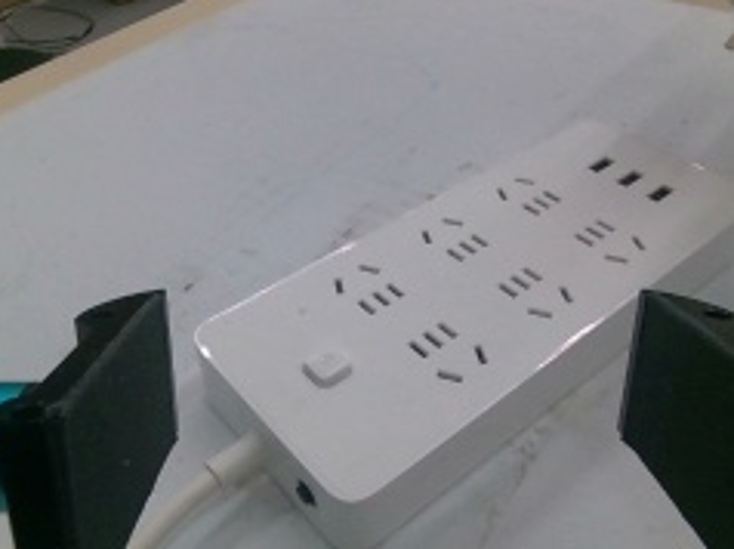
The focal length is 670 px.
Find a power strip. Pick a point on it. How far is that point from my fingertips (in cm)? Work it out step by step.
Where the fingertips would meet: at (396, 371), depth ≈ 11.4 cm
Power strip: at (405, 353), depth ≈ 21.2 cm
Forward = object depth − fingertip depth = 21.2 − 11.4 = 9.8 cm
Right of the fingertips ≈ 1.1 cm
Down from the fingertips ≈ 0.1 cm
Distance = √(forward² + right² + down²) = √(9.8² + 1.1² + 0.1²) = 9.9 cm
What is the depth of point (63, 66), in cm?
44.8
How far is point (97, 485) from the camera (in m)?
0.08
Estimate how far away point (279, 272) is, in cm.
28.6
